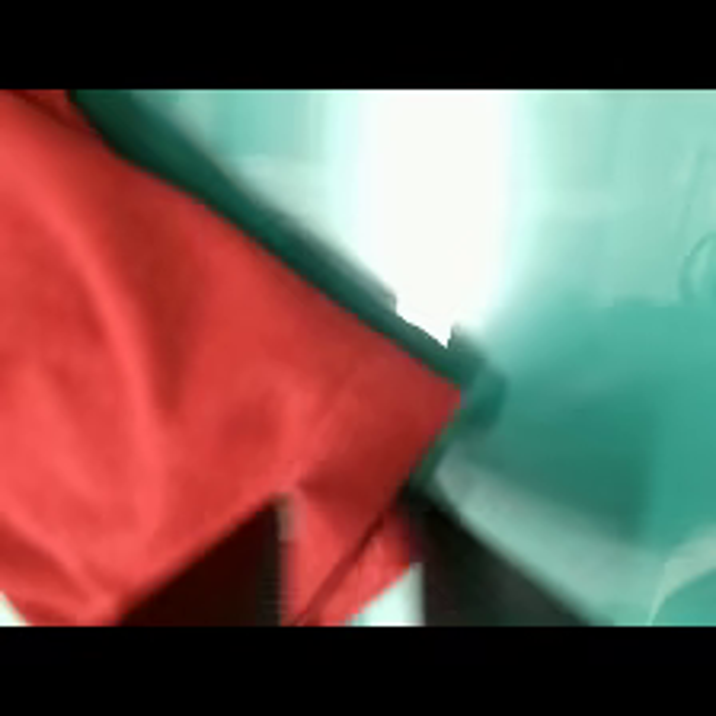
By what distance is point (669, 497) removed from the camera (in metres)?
0.145

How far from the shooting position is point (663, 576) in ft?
0.499

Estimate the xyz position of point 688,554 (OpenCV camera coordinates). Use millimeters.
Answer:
(76, 31, 148)

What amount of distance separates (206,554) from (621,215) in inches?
3.73

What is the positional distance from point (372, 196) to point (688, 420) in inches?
2.93

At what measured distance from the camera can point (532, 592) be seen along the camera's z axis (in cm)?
11.3

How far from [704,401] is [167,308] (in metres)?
0.107

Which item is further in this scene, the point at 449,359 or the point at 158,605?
the point at 449,359

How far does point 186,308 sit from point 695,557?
0.116m

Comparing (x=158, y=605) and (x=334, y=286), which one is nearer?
(x=158, y=605)

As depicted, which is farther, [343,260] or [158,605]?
[343,260]

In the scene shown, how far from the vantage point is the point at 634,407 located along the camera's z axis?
0.463 ft

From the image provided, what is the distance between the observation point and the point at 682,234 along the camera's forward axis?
12.7 cm

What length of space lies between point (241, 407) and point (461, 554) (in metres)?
0.059

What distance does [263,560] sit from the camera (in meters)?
0.131

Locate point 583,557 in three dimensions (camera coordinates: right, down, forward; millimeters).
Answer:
(59, 35, 158)

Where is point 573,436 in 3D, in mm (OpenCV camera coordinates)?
(53, 8, 149)

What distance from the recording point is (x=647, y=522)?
5.86 inches

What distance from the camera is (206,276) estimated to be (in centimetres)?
15.5

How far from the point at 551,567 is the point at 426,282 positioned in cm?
6.9

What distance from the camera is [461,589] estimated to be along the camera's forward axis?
11.6 cm
